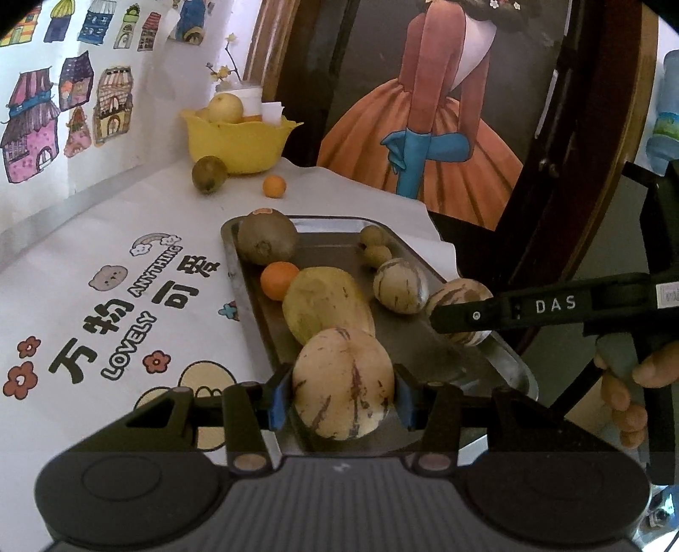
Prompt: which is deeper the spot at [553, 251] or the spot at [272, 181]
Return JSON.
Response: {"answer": "spot at [553, 251]"}

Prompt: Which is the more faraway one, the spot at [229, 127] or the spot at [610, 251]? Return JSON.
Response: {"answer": "spot at [610, 251]"}

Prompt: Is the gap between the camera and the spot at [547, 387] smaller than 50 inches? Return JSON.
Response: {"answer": true}

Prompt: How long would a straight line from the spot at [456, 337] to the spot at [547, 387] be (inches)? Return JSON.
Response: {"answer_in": 28.2}

